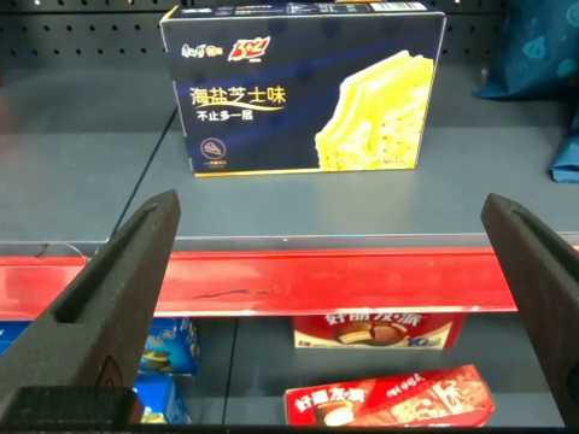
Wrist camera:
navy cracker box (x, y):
(302, 89)
